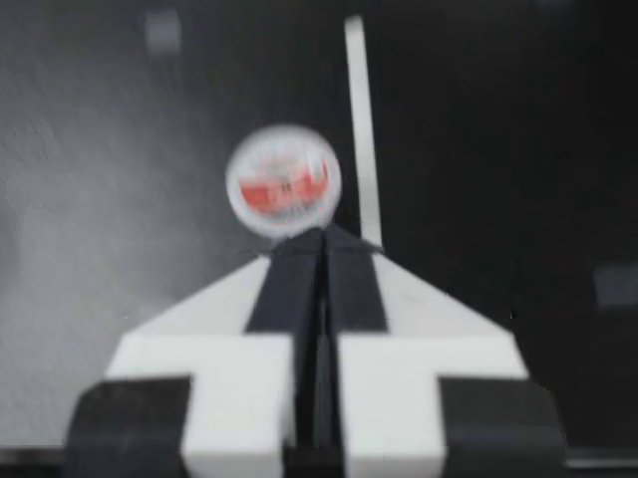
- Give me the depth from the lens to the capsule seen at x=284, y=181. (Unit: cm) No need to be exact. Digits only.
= 29
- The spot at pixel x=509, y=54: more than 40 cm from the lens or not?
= No.
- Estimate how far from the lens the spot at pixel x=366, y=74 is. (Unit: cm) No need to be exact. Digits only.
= 34
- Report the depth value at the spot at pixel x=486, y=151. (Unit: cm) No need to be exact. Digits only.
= 32
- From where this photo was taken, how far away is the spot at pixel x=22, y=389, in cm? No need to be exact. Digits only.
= 31
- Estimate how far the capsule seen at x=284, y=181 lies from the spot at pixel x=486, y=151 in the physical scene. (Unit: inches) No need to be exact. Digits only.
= 4
